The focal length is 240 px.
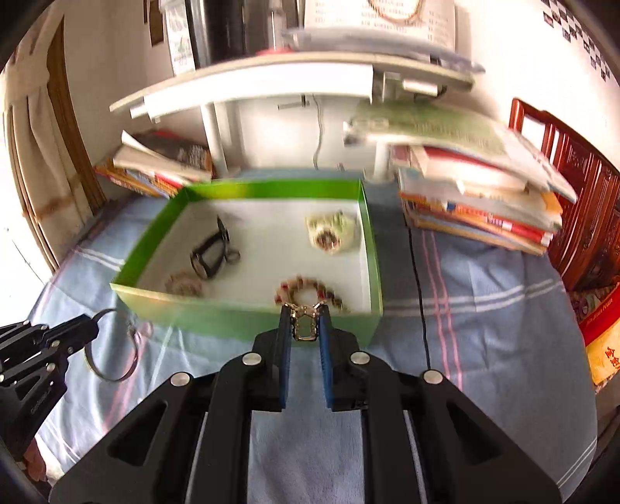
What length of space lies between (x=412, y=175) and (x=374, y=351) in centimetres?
22.7

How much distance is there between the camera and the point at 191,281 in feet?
0.925

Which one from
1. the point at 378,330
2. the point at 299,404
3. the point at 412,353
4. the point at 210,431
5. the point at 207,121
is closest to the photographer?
the point at 210,431

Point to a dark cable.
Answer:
[417, 279]

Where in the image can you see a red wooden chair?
(573, 202)

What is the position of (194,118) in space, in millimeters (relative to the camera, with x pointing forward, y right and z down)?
(457, -266, -319)

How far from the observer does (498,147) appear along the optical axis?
0.637 feet

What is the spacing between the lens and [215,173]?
18.81 inches

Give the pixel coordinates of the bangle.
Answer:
[116, 372]

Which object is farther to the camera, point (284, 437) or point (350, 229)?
point (350, 229)

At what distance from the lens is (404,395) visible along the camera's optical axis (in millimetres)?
61

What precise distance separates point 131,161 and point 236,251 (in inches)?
11.55

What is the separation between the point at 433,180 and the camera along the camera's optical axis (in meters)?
0.278

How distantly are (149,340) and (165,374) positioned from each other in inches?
2.04

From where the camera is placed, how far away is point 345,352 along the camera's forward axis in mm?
79

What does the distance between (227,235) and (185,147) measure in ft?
0.986

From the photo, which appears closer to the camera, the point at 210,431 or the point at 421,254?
the point at 210,431

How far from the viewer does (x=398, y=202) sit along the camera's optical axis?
397 mm

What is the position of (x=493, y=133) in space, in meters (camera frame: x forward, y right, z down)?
(0.226, 0.264, -0.168)

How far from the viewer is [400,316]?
24.2 cm
